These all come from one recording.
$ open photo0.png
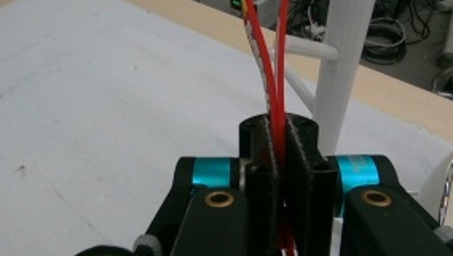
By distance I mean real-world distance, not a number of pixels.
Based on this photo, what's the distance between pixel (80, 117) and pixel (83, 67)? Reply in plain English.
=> 3.1 inches or so.
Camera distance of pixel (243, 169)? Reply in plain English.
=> 3.5 inches, roughly.
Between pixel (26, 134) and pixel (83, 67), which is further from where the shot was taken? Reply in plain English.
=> That would be pixel (83, 67).
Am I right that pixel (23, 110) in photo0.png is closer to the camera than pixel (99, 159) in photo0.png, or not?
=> No.
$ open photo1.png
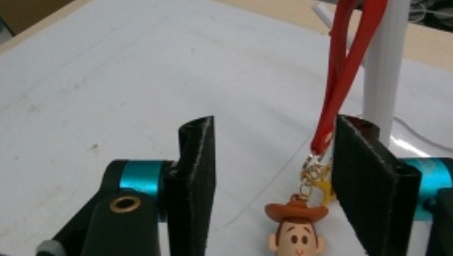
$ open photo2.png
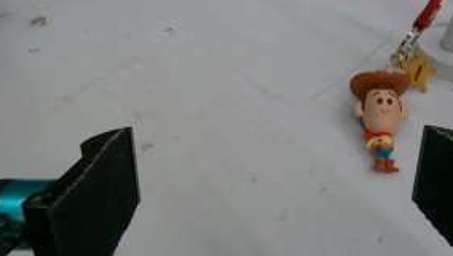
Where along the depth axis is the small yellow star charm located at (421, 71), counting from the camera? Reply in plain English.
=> 9.9 inches from the camera.
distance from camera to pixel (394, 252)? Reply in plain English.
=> Roughly 7.3 inches.
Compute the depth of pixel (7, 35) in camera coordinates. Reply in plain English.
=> 14.7 inches, roughly.
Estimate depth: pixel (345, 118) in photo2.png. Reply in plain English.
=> Approximately 9.8 inches.
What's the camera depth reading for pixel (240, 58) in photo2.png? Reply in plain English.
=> The depth is 12.0 inches.
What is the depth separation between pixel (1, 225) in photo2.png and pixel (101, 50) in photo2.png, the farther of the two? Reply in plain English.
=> Looks like 10.6 inches.
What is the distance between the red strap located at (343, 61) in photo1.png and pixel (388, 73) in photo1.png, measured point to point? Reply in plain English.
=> They're about 1.6 inches apart.
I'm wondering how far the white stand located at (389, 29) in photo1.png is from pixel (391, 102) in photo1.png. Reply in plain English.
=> ~2.2 inches
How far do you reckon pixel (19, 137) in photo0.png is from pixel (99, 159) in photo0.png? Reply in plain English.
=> 3.5 inches or so.
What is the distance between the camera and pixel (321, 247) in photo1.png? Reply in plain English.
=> I'd estimate 8.5 inches.
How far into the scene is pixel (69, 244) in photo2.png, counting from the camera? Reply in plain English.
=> Estimated at 2.7 inches.
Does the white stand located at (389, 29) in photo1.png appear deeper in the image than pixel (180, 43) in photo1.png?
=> No.
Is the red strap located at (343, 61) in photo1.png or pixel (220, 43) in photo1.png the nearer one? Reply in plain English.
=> The red strap located at (343, 61) in photo1.png, by the look of it.
